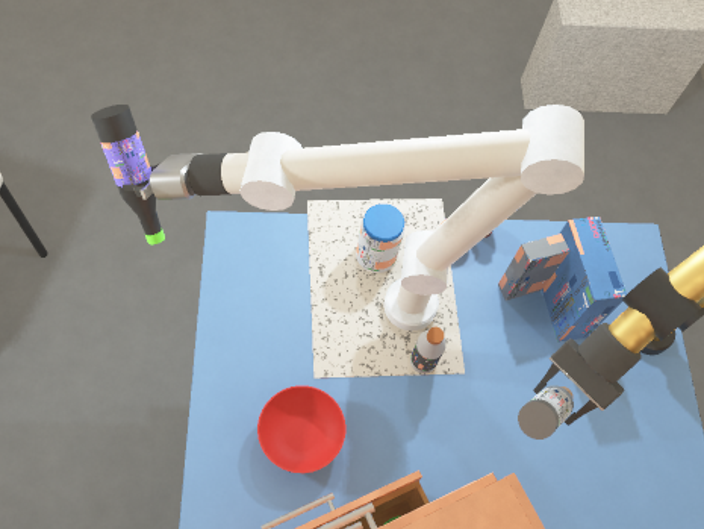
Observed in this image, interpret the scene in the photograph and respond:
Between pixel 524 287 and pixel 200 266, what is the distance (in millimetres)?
1260

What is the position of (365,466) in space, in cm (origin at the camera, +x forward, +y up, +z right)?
(135.7, -36.8, 2.5)

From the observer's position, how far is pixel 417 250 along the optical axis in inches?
51.19

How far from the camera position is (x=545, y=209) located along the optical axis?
2.629m

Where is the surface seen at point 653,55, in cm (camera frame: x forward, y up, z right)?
(257.2, 71.3, 102.8)

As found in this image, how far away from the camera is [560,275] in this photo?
1.446 metres

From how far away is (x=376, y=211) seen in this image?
1431 mm

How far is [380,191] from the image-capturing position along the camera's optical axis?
261.1 cm

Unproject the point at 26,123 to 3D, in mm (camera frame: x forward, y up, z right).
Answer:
(2629, 502, -1160)

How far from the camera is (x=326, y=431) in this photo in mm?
1374

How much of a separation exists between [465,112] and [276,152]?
1831 millimetres

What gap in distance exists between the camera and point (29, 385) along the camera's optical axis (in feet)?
7.245

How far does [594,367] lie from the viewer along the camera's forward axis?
101.2 cm

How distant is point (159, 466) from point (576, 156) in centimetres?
161.5

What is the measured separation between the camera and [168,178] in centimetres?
113.2
